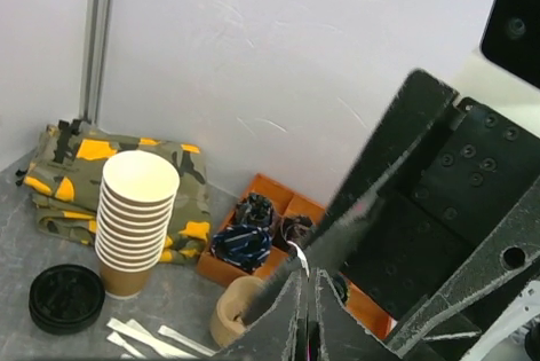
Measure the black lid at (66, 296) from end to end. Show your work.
Physical span ≈ 9.2 cm
Endpoints: (66, 265), (66, 332)
Apparent span = 332 − 265 = 67 px
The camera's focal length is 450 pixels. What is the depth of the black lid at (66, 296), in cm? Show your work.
Distance = focal length × physical span ÷ apparent span = 450 × 9.2 ÷ 67 = 61.8 cm
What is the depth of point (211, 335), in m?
0.691
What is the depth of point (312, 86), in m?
0.799
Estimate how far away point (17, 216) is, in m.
0.693
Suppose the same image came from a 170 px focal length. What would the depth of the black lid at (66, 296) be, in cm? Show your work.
Distance = focal length × physical span ÷ apparent span = 170 × 9.2 ÷ 67 = 23.3 cm
